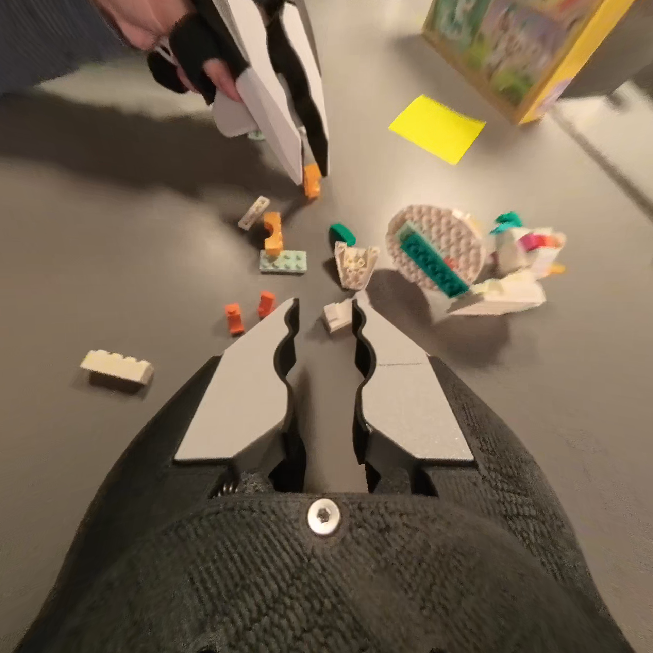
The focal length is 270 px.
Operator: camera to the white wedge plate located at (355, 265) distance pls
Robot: 19.7 cm.
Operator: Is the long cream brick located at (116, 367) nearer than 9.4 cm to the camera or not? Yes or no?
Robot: No.
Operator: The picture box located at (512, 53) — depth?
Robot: 28.3 cm.
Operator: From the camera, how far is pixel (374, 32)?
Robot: 34.7 cm.
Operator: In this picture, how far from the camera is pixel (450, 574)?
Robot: 4.3 cm.
